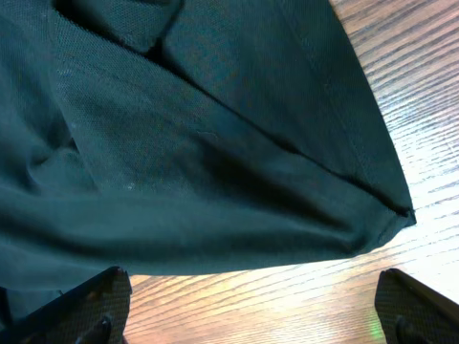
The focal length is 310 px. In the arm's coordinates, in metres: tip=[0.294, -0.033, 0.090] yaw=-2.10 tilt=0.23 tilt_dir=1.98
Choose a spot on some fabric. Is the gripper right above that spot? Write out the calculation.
Fabric: pixel (171, 147)
Where the gripper would land: (277, 132)
Offset right in the picture ≈ -0.062 m
Offset up in the picture ≈ -0.012 m
Picture right, in the arm's axes = (cos(yaw), sin(yaw)) = (cos(-2.10), sin(-2.10)) = (-0.505, -0.863)
Picture up, in the arm's axes = (-sin(yaw), cos(yaw)) = (0.863, -0.505)
Move = offset right * picture right + offset up * picture up = -0.062 * (-0.505, -0.863) + (-0.012) * (0.863, -0.505) = (0.021, 0.060) m
New position = tip + move = (0.294, -0.033) + (0.021, 0.060) = (0.315, 0.027) m
Length of the move = sqrt(0.021^2 + 0.060^2) = 0.064 m
Lined up (within 0.02 m)? 0.064 >= 0.02, so no
